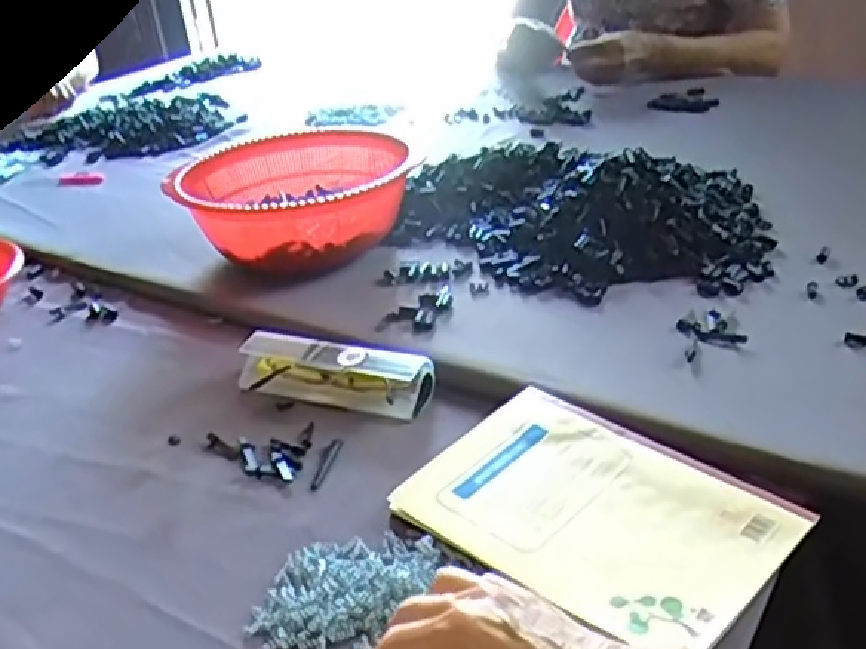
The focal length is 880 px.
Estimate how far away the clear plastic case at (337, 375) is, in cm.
67.1
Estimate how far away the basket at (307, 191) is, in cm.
87.9
